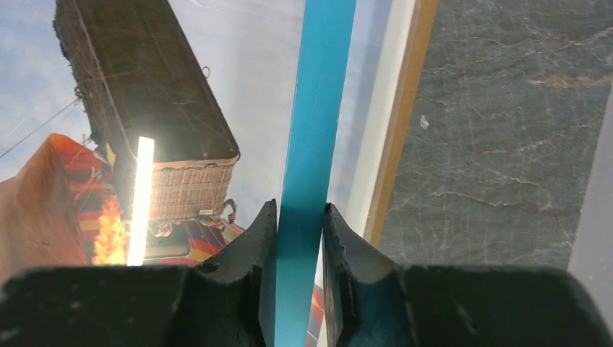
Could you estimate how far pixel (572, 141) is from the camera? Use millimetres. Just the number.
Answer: 252
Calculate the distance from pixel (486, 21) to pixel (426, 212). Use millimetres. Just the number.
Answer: 155
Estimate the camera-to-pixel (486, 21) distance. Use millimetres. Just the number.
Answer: 240
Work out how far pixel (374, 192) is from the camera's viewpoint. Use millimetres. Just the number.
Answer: 241
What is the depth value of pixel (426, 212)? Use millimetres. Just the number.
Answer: 247
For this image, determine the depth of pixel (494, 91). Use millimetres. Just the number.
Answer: 244
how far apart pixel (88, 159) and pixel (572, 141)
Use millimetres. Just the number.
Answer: 376
